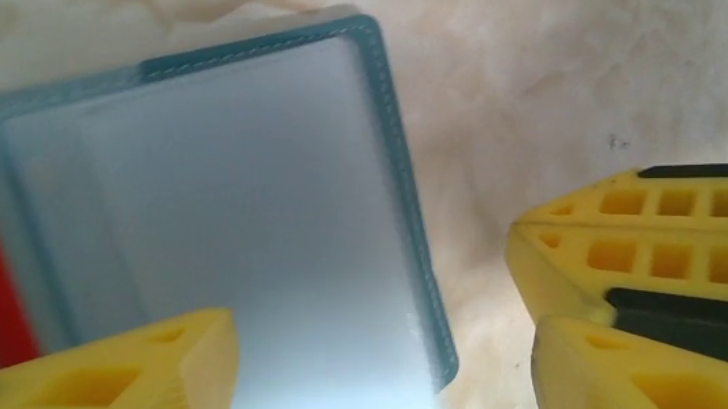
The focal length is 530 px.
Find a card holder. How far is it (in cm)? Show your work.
Location: (232, 174)
Opposite edges: (26, 309), (420, 217)
Size in pixels = sqrt((420 - 26)^2 + (309 - 217)^2) = 405 px
Actual size: about 9.0 cm
Depth = focal length * actual size / size in pixels = 530 * 9.0 / 405 = 11.8 cm
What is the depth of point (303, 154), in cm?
12.4
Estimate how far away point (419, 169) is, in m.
0.148
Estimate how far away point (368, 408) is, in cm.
13.6
